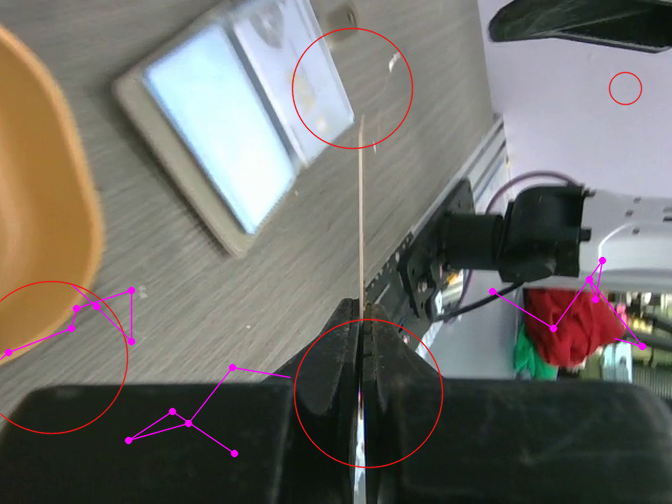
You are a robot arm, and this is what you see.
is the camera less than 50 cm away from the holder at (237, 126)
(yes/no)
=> yes
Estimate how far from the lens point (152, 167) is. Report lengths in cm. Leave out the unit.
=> 21.9
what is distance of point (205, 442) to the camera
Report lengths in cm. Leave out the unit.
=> 3.2
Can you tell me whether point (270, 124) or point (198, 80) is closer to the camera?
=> point (198, 80)
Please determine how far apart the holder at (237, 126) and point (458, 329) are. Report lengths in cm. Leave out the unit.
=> 41.0
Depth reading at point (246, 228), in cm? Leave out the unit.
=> 25.1
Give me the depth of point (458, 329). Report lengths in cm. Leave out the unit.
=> 56.0
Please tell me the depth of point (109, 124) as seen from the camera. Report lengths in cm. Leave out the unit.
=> 20.2
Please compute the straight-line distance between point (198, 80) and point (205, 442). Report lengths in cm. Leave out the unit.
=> 22.2
